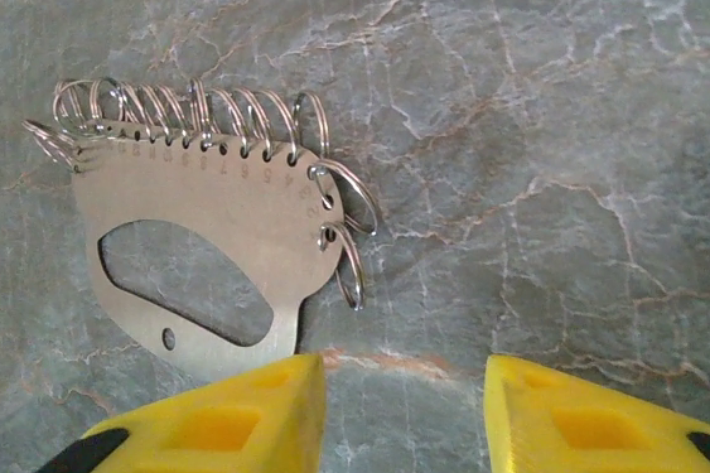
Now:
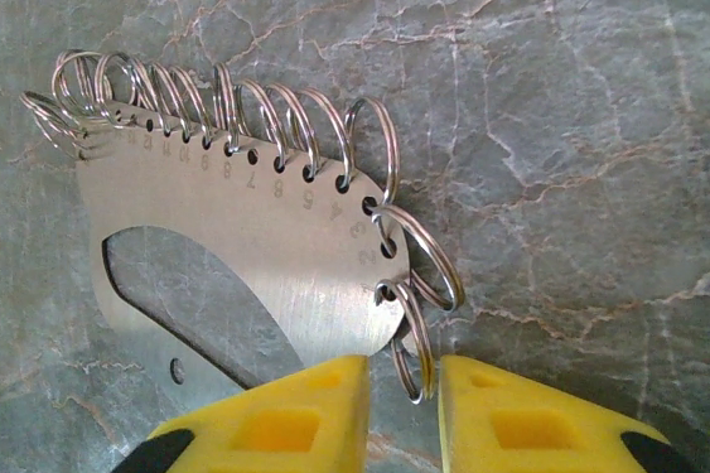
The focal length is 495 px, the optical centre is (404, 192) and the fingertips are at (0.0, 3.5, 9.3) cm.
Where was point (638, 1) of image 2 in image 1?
[477, 4]
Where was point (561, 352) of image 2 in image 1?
[453, 253]
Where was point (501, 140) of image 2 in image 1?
[401, 109]
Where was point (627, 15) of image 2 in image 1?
[471, 14]
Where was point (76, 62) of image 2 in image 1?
[70, 90]
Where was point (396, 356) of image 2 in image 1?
[340, 283]
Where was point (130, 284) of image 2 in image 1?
[125, 275]
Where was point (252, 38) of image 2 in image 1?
[218, 57]
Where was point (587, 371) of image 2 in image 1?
[469, 263]
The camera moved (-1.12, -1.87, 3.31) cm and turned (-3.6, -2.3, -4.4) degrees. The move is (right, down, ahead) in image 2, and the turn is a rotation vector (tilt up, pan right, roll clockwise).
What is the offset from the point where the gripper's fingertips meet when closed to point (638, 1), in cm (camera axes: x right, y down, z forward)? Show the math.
In image 1: (477, 4)
Lens distortion: small
Without the rotation = (477, 4) rotated by (3.6, 2.3, 4.4) degrees = (516, -27)
Shift in x = 516 - 638 = -122 px
Pixels from centre = 516 - 404 = 112 px
Depth = (focal length × move right - pixels from centre × move ahead) / shift = (495 × (-1.12) - 112 × 3.31) / (-122) = (-554.4 - 370.72) / (-122) = -925.12 / (-122) = 7.6 cm
Right of the camera = (x - centre x) × depth / focal length = (638 - 404) × 7.6 / 495 = 3.6 cm
Down from the camera = (y - centre y) × depth / focal length = (1 - 192) × 7.6 / 495 = -2.9 cm
From the fingertips = (right, down, depth) - fingertips = (3.6, -2.9, 7.6) - (0.0, 3.5, 9.3) = (3.6, -6.4, -1.7) cm
Would closing now pinch that exact spot? no
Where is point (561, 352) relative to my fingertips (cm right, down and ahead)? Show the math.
In image 1: (453, 253)
Lens distortion: small
Without the rotation = (453, 253) rotated by (3.6, 2.3, 4.4) degrees = (469, 226)
Shift in y = 226 - 352 = -126 px
Pixels from centre = 226 - 192 = 34 px
Depth = (focal length × move down - pixels from centre × move ahead) / shift = (495 × (-1.87) - 34 × 3.31) / (-126) = (-925.65 - 112.54) / (-126) = -1038.19 / (-126) = 8.2 cm
Right of the camera = (x - centre x) × depth / focal length = (561 - 404) × 8.2 / 495 = 2.6 cm
Down from the camera = (y - centre y) × depth / focal length = (352 - 192) × 8.2 / 495 = 2.7 cm
From the fingertips = (right, down, depth) - fingertips = (2.6, 2.7, 8.2) - (0.0, 3.5, 9.3) = (2.6, -0.8, -1.1) cm
Would closing now pinch that exact spot? maybe
